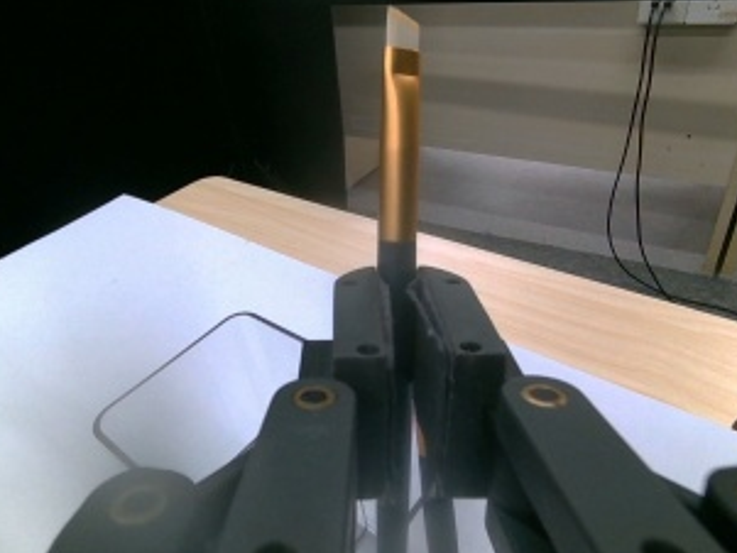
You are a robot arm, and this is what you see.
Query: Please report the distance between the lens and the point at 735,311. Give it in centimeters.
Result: 125.4
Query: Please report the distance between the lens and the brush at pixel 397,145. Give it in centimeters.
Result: 9.0
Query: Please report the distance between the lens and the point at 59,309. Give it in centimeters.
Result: 37.9
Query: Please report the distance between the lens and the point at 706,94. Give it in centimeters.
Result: 114.2
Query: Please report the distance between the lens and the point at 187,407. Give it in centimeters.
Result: 17.6
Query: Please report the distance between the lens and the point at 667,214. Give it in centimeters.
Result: 150.2
